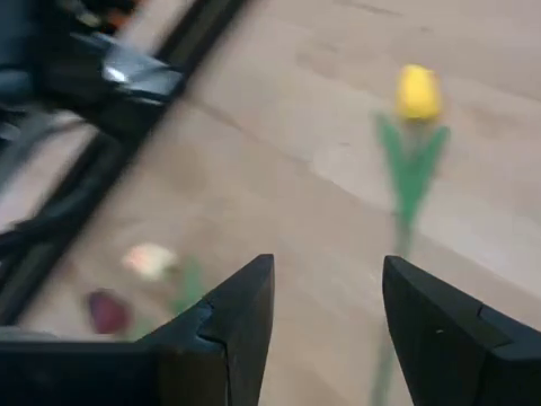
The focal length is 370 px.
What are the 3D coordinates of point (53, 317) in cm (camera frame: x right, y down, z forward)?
(-24.5, 13.0, 42.8)

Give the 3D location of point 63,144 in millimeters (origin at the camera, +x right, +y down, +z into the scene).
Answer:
(-283, -80, 520)

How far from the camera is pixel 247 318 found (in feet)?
0.23

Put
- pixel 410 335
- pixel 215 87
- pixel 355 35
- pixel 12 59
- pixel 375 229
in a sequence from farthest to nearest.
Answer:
pixel 215 87
pixel 355 35
pixel 12 59
pixel 375 229
pixel 410 335

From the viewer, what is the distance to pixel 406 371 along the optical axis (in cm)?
8.6

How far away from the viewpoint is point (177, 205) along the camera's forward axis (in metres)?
0.40

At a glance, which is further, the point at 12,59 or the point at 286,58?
the point at 286,58

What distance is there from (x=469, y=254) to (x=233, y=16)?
38.8cm

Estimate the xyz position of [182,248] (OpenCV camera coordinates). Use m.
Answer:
(-0.090, 0.047, 0.381)

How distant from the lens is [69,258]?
450mm

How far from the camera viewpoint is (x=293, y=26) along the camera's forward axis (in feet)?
1.36

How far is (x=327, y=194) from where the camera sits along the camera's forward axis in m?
0.33

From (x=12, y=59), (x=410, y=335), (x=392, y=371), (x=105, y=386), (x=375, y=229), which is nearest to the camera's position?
(x=105, y=386)

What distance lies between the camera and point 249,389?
0.08 metres

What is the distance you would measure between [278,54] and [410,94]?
176 mm

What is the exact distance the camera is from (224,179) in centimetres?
38.6

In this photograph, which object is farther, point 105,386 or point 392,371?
point 392,371

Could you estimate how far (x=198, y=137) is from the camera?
1.386 feet

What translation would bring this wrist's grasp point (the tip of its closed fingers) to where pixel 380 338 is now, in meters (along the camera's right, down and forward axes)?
(0.066, 0.085, 0.165)

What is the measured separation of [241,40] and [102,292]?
0.33m

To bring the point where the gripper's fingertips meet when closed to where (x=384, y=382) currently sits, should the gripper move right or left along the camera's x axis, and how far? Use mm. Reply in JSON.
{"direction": "right", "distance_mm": 66}

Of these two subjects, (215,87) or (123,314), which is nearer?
(123,314)

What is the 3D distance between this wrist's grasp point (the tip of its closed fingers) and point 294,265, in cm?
21.7

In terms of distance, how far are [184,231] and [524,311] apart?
30.8 centimetres

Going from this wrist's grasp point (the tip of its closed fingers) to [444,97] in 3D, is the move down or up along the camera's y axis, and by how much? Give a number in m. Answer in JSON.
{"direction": "up", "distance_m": 0.113}

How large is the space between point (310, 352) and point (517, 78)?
28.6cm

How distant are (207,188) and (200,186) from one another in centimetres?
1.1
